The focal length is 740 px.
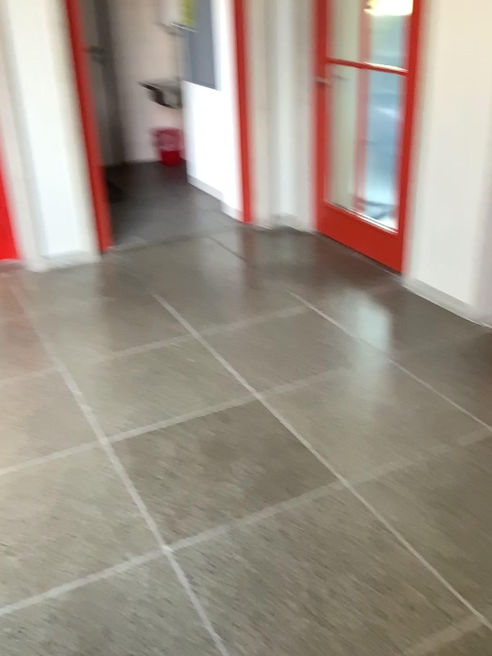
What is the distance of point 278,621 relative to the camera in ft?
6.69

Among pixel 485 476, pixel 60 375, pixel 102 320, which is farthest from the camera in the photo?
pixel 102 320

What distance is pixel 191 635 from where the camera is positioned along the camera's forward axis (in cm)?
201

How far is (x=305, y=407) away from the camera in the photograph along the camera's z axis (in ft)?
10.00

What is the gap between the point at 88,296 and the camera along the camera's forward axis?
420cm

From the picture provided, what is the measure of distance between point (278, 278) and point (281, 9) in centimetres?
175

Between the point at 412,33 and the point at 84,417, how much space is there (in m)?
2.55

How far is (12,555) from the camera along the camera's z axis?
2.32 m

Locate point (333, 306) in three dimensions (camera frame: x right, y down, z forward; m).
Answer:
(0.47, -0.11, 3.95)

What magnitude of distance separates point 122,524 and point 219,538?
1.09ft

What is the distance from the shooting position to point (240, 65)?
4.85 meters

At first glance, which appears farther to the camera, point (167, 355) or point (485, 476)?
point (167, 355)

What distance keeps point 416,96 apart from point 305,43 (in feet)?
3.65

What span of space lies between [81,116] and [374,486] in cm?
298

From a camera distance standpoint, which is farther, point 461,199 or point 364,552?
point 461,199

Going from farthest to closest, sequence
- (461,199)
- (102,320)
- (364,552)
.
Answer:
(102,320)
(461,199)
(364,552)

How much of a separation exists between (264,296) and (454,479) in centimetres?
180

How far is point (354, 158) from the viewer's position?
4.79m

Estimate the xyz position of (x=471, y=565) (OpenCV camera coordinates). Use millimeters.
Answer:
(683, 720, 2194)

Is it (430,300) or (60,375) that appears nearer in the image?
(60,375)

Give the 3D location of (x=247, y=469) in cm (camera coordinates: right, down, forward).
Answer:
(0, 52, 268)

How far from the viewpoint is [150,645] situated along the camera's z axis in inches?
78.2

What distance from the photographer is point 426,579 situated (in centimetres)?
215
